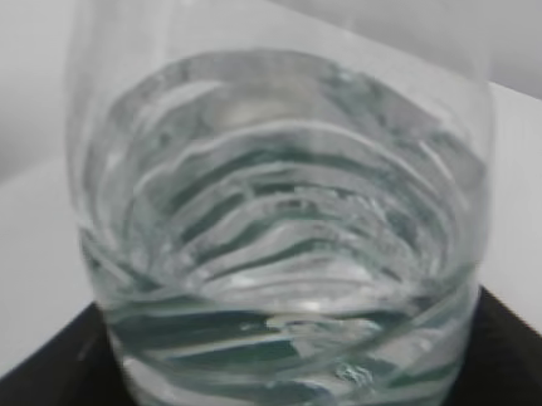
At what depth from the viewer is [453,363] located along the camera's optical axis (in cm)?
10.6

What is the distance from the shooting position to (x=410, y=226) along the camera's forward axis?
0.793 feet

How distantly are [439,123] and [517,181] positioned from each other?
4.8 cm

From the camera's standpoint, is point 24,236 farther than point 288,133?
No

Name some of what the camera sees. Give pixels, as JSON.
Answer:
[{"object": "bottle", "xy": [281, 264]}]

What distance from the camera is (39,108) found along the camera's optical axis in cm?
29.2

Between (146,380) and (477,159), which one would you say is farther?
(477,159)

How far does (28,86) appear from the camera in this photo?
306 millimetres

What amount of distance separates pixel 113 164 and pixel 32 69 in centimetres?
9.8

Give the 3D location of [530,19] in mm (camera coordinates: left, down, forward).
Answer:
(-144, -102, 335)

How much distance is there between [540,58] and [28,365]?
13.05 inches

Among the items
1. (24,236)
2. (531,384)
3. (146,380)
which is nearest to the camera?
(531,384)

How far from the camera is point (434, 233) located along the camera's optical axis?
23.9cm

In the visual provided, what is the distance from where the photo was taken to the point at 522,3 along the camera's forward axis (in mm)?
333

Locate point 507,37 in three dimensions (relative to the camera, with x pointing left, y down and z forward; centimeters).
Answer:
(-13.6, -9.5, 34.7)

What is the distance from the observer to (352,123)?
29.6 centimetres

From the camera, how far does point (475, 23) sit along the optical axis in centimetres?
35.1

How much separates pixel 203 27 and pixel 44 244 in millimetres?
187
